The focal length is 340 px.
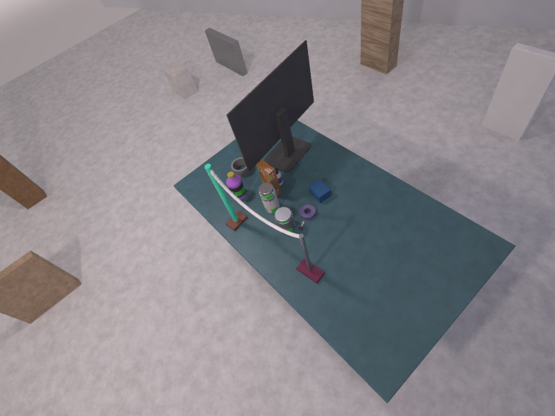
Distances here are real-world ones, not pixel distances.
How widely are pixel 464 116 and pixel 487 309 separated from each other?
1.470 meters

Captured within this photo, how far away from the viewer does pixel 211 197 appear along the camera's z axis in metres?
1.671

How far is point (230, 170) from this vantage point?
1756 mm

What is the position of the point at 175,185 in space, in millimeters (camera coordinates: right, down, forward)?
(-535, -119, 1767)

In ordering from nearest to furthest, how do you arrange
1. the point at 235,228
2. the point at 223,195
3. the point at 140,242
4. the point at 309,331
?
1. the point at 223,195
2. the point at 235,228
3. the point at 309,331
4. the point at 140,242

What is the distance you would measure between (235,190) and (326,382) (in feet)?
3.480

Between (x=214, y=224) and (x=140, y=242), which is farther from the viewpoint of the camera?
(x=140, y=242)

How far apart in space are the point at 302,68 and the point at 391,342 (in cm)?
119.5

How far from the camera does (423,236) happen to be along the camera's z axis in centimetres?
134.3

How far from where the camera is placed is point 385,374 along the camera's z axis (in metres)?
1.096

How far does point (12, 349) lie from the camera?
211.4 cm

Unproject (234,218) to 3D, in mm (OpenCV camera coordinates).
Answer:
(-193, 45, 1516)

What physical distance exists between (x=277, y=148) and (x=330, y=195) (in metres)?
0.421

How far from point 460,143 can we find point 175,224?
2117mm

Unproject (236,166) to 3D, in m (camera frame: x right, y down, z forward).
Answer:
(-0.211, -0.219, 1.747)

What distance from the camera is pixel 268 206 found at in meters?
1.497

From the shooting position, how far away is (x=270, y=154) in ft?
5.754

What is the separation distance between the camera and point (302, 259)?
4.548ft

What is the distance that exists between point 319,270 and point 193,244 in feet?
4.039

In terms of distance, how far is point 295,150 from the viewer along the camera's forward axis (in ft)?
5.687

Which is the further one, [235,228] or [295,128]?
[295,128]

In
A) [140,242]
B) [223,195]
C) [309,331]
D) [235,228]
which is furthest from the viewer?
[140,242]

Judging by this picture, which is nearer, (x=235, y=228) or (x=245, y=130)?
(x=245, y=130)
